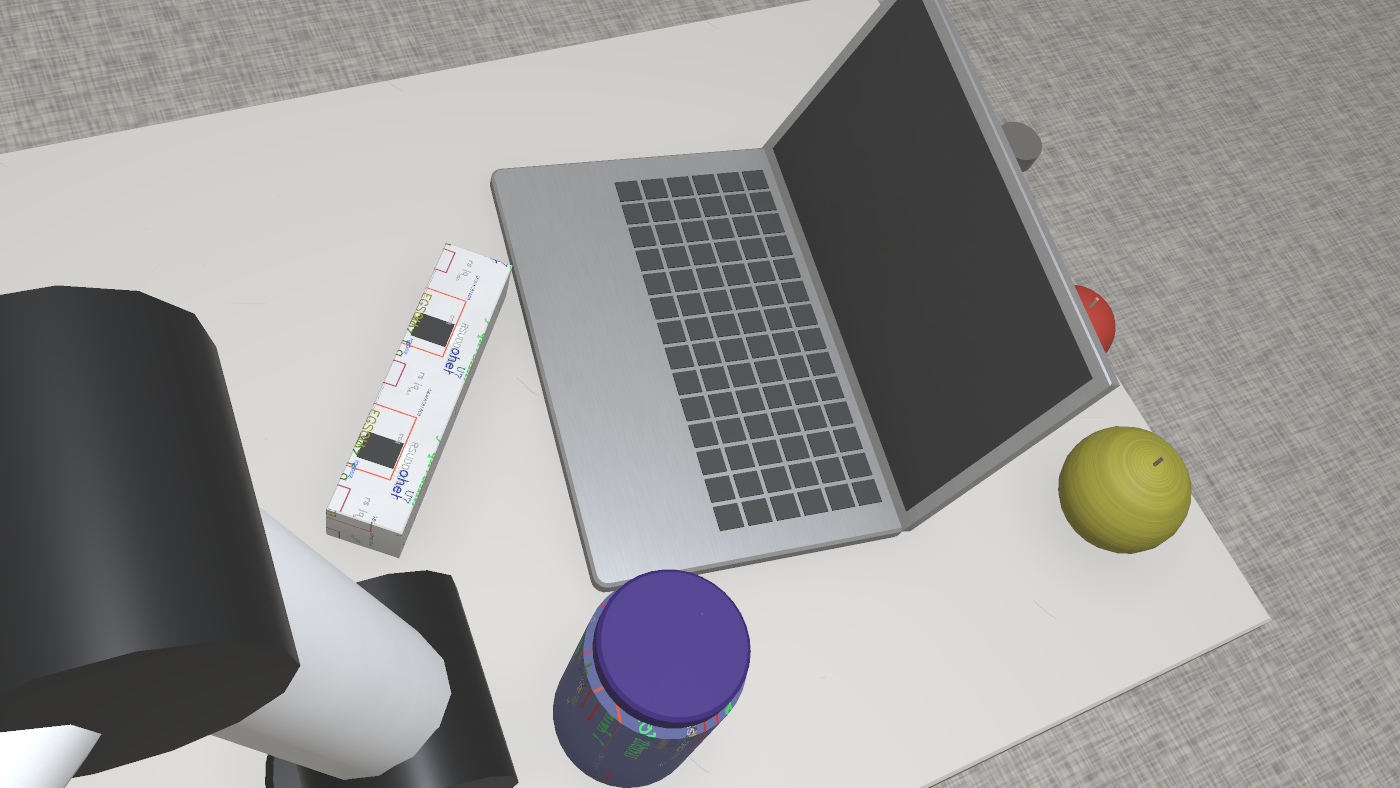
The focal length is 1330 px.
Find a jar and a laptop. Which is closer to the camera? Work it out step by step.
Jar: pixel (651, 678), depth: about 63.4 cm
Laptop: pixel (799, 318), depth: about 90.2 cm
Comparison: 63.4 < 90.2
Answer: jar
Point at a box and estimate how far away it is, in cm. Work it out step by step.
Pixel: (418, 403)
Edge pixels: (358, 544), (477, 253)
Size in the image = sqrt((477 - 358)^2 + (544 - 253)^2) = 314 px
Real size: about 19.8 cm
Distance = focal length * real size / size in the image = 1330 * 19.8 / 314 = 83.9 cm
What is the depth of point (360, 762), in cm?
51.3
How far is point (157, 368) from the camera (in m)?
0.33
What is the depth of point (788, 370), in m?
0.88
